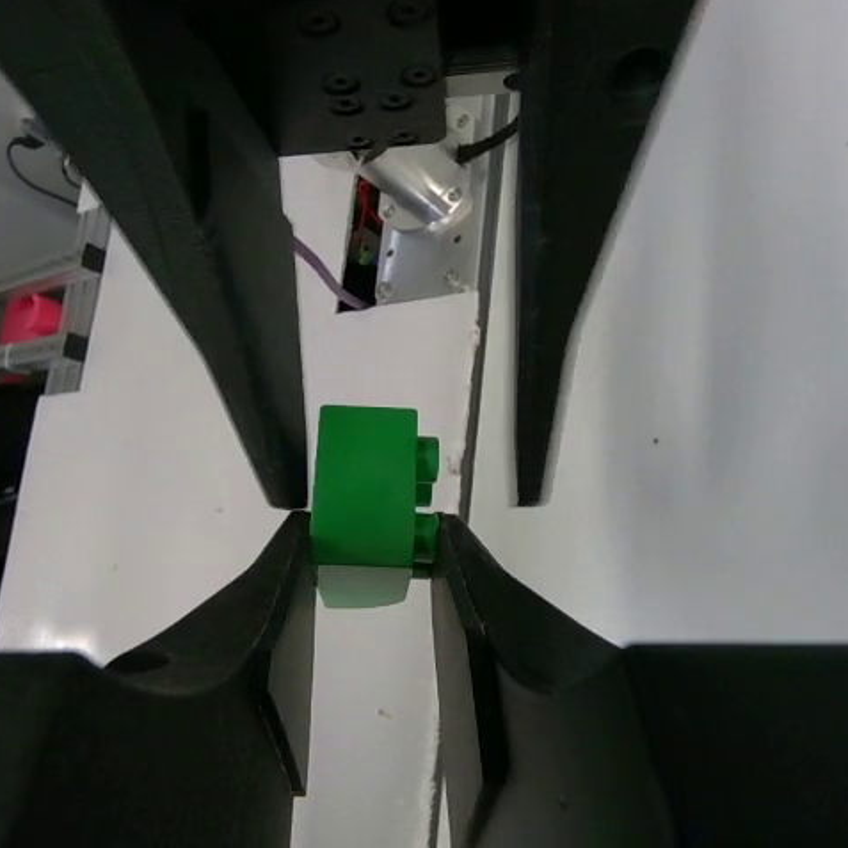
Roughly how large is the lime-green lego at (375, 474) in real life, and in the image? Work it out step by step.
Real size ≈ 3.1 cm
Edges: (373, 565), (377, 407)
Apparent size = √((377 - 373)² + (565 - 407)²) = 158 px
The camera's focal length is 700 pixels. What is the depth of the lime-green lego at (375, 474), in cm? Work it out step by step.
Depth = focal length · real size / apparent size = 700 · 3.1 / 158 = 13.7 cm
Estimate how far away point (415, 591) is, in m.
0.462
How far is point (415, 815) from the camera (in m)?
0.429
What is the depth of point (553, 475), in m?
0.425
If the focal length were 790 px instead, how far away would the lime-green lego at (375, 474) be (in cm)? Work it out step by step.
Depth = focal length · real size / apparent size = 790 · 3.1 / 158 = 15.5 cm
